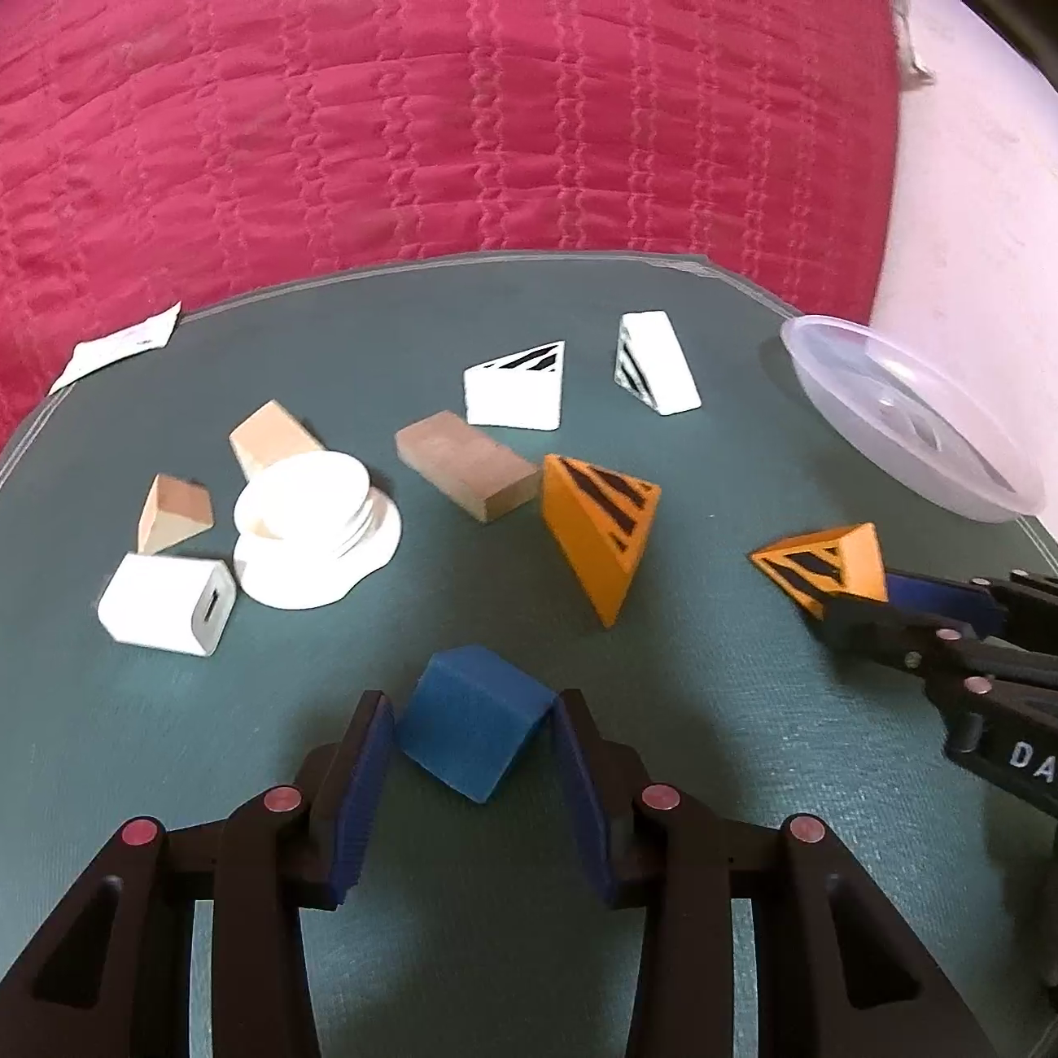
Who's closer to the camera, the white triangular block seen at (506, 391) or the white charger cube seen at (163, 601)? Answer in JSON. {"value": "white charger cube"}
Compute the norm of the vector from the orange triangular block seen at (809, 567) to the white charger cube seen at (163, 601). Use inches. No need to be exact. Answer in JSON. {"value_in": 9}
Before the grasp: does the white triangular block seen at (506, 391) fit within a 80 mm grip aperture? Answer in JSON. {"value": true}
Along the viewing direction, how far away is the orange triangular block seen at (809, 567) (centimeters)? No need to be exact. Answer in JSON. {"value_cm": 15}
